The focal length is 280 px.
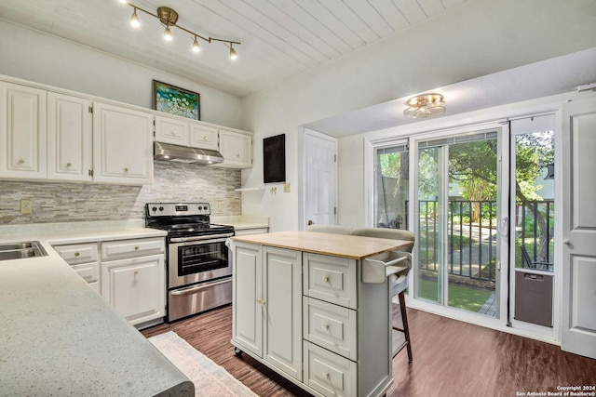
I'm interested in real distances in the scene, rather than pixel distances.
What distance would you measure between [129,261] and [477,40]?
10.8ft

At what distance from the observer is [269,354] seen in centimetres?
185

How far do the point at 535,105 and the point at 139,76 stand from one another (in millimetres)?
3847

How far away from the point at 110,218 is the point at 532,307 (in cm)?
408

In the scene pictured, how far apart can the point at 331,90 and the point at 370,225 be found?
167cm

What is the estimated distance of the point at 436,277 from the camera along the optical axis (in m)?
3.08

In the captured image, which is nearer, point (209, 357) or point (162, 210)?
point (209, 357)

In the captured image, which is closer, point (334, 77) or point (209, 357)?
point (209, 357)

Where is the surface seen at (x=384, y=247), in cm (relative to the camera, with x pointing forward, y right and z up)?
(164, 51, -29)

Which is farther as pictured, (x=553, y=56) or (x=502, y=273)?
(x=502, y=273)

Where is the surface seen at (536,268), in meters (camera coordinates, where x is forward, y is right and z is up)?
(2.49, 2.13, -0.62)

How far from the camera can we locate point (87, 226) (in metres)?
2.70

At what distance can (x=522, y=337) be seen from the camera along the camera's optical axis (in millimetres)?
2453

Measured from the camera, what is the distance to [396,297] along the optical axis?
3316 millimetres

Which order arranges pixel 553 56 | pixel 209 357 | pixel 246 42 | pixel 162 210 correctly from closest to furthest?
pixel 553 56
pixel 209 357
pixel 246 42
pixel 162 210

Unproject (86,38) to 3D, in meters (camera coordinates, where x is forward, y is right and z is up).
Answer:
(2.54, -1.93, 1.46)

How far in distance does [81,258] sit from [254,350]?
1.57 metres

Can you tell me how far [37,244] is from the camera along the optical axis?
1879 millimetres

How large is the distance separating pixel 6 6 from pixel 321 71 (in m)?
2.61

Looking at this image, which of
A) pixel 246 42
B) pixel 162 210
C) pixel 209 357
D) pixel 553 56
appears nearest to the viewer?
pixel 553 56

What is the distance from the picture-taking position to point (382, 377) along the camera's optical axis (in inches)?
64.6

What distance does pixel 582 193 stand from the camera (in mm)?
2131

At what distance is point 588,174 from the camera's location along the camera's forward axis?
2107 millimetres
